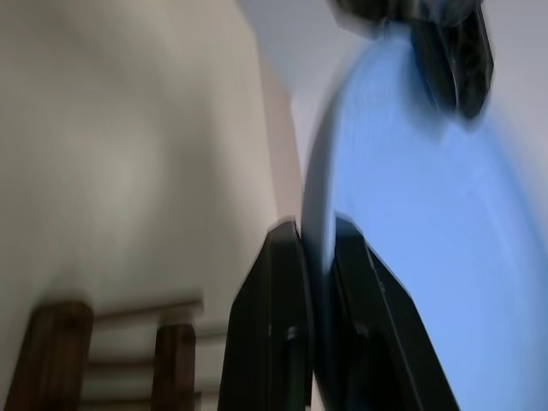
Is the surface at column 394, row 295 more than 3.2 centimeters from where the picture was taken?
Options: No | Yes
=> Yes
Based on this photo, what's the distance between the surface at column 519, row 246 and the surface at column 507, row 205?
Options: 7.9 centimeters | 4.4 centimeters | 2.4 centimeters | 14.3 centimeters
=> 2.4 centimeters
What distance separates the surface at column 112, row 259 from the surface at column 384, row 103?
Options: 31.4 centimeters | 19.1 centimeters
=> 19.1 centimeters
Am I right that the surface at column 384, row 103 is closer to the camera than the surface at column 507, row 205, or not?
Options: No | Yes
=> Yes
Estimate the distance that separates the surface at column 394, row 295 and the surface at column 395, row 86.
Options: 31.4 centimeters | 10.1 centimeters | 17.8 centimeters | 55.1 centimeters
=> 10.1 centimeters
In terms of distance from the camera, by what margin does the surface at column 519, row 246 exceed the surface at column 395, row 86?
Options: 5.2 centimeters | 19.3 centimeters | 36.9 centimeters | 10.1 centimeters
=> 5.2 centimeters
